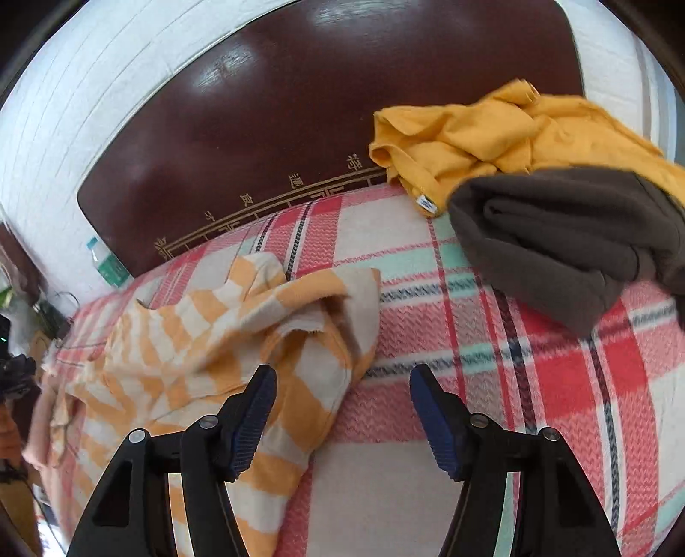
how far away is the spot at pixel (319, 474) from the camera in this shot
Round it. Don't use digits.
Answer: five inches
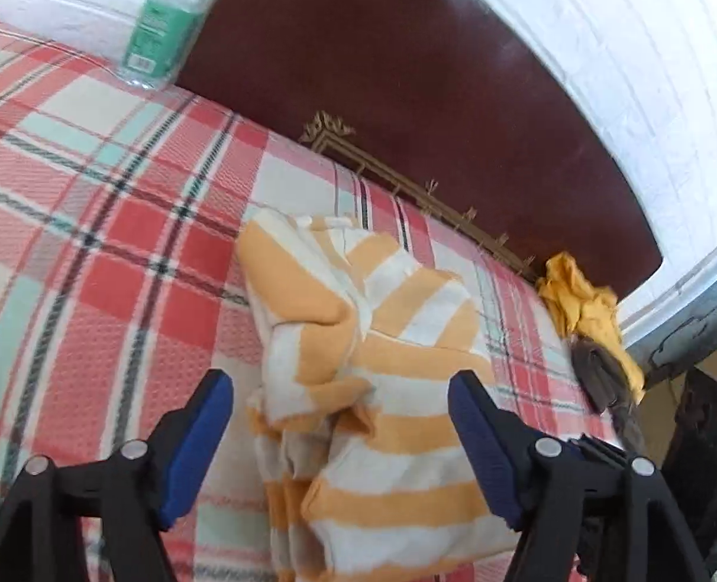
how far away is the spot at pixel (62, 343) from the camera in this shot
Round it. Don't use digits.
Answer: five inches
